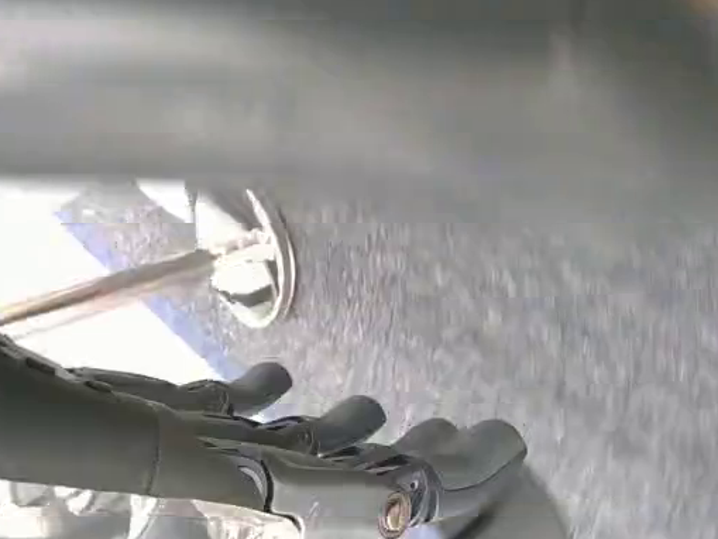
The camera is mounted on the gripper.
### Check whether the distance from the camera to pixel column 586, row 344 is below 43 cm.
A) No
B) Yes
A

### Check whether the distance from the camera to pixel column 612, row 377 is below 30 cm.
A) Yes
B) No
B

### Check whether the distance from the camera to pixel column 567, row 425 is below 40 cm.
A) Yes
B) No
B

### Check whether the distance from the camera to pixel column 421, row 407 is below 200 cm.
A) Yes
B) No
A

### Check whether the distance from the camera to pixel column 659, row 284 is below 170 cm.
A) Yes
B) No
A

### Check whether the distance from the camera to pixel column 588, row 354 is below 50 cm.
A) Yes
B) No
B

